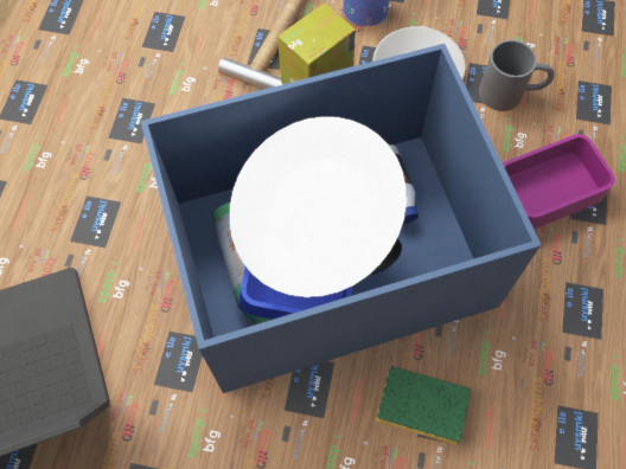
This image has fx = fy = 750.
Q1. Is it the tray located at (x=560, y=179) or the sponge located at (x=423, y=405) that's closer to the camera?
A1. The sponge is closest.

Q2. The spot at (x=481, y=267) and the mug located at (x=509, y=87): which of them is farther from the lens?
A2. the mug located at (x=509, y=87)

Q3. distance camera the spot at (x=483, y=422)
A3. It's 984 mm away.

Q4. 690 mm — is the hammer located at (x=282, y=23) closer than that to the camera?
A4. No

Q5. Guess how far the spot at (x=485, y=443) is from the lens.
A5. Roughly 973 mm.

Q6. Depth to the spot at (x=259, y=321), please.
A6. Its depth is about 994 mm.

